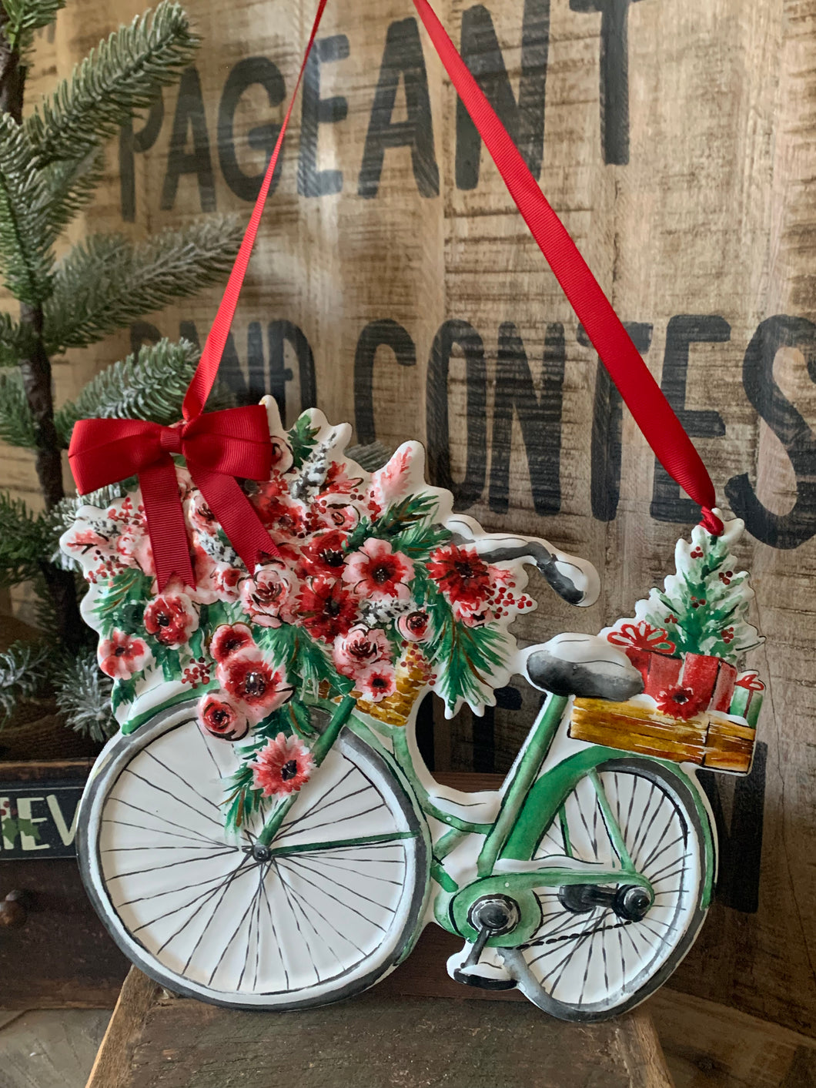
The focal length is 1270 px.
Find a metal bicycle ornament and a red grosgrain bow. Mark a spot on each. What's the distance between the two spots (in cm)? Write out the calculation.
Metal bicycle ornament: at (334, 774), depth ≈ 69.4 cm
Red grosgrain bow: at (160, 485), depth ≈ 66.7 cm
Gap in the image plane ≈ 18.0 cm
Depth gap = 69.4 − 66.7 = 2.7 cm
Distance = √(gap in the image plane² + depth gap²) = √(18.0² + 2.7²) = 18.2 cm
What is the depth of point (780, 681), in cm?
79.0
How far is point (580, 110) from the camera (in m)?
0.773
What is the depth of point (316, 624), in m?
0.671
